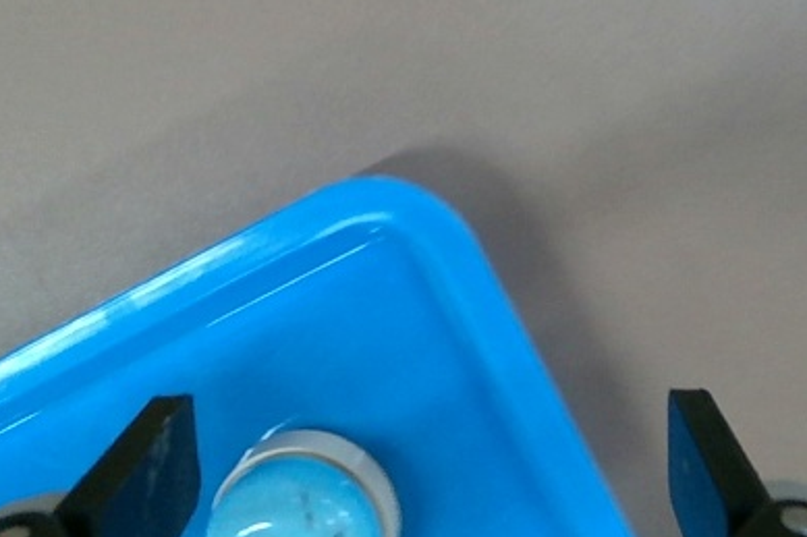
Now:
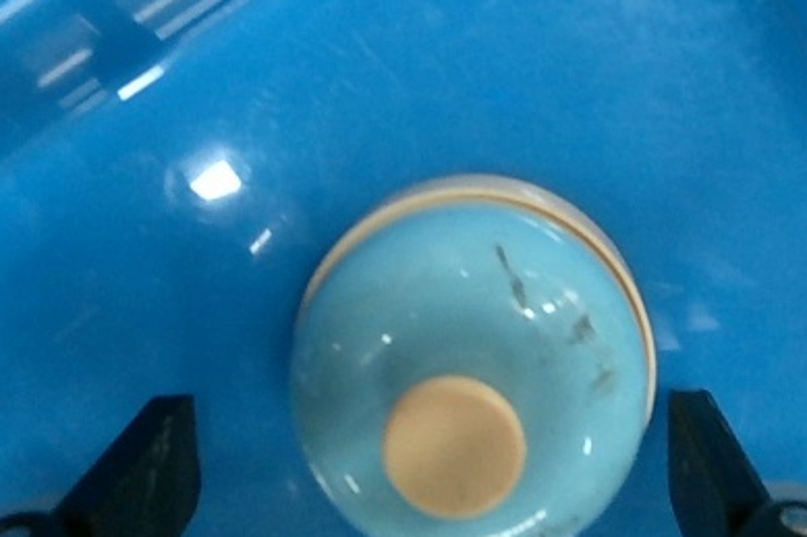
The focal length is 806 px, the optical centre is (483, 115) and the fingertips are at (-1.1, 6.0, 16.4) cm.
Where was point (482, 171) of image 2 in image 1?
[320, 428]
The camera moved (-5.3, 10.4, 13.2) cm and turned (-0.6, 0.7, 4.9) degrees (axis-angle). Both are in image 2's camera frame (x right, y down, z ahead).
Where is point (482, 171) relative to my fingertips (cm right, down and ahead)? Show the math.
In image 1: (320, 428)
Lens distortion: small
Without the rotation = (320, 428) rotated by (0.6, -0.7, -4.9) degrees = (337, 432)
Disparity in y = 432 − 171 = 261 px
Pixels from centre = 432 − 115 = 317 px
Depth = (focal length × move down − pixels from centre × move ahead) / disparity = (806 × 10.4 − 317 × 13.2) / 261 = (8382.4 − 4184.4) / 261 = 4198 / 261 = 16.1 cm
Right of the camera = (x − centre x) × depth / focal length = (482 − 483) × 16.1 / 806 = 0.0 cm
Down from the camera = (y − centre y) × depth / focal length = (171 − 115) × 16.1 / 806 = 1.1 cm
Offset = (right, down, depth) − fingertips = (0.0, 1.1, 16.1) − (-1.1, 6.0, 16.4) = (1.1, -4.9, -0.3) cm
Is that point where the fingertips would close? no
